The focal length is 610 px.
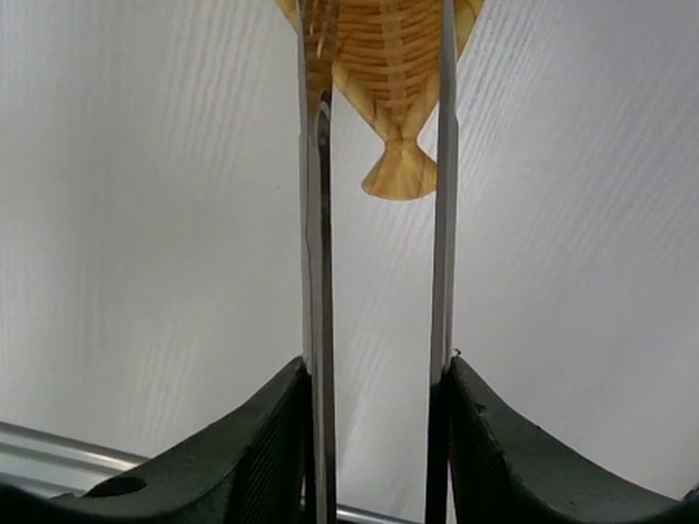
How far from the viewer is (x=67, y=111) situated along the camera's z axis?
275 millimetres

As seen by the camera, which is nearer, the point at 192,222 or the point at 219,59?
the point at 219,59

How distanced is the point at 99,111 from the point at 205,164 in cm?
5.0

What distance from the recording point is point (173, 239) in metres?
0.307

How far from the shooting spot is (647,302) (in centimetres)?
30.9

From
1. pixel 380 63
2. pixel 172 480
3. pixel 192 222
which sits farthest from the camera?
pixel 192 222

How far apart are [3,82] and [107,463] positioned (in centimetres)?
24.7

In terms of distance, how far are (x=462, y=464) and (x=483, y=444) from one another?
0.019 meters

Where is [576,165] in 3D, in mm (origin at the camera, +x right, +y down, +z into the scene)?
(104, -44, 271)

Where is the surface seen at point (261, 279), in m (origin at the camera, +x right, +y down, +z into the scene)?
(-0.045, 0.009, 0.317)

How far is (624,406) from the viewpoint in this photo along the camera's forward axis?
0.349 meters

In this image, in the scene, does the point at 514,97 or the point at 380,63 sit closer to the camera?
the point at 380,63

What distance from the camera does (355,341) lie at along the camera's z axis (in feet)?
1.097

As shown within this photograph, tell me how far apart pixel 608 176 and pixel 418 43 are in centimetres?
11.6

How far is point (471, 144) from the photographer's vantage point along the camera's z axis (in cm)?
27.0

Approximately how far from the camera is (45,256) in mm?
318

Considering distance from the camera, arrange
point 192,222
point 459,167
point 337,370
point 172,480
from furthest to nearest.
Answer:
point 337,370, point 192,222, point 459,167, point 172,480

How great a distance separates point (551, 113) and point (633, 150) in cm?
4.3

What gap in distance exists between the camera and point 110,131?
279 mm

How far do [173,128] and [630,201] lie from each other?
0.699ft

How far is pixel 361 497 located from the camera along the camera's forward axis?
40.7 centimetres

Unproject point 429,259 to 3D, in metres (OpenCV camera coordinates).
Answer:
(0.041, -0.001, 0.303)
